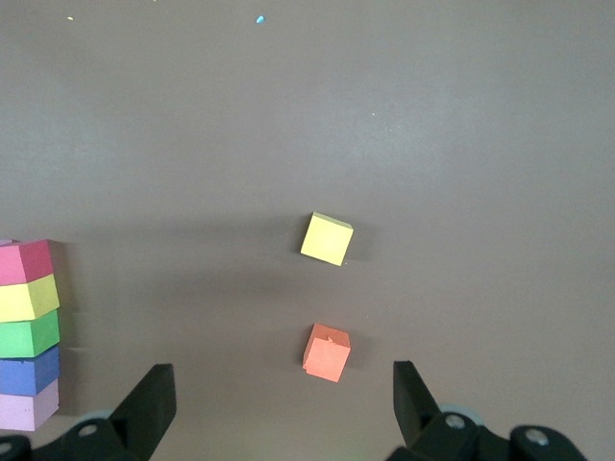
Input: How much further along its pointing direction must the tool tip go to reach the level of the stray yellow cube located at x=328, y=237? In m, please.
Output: 0.384m
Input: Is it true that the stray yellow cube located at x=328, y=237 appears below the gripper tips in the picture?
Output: no
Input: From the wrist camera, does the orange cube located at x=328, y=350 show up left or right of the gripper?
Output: right
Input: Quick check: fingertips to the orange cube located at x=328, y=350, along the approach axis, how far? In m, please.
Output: 0.391m
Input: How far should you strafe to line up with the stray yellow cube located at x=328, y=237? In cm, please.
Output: 4.1cm right
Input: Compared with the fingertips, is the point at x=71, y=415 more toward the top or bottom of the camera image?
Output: bottom
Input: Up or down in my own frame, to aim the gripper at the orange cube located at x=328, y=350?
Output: down
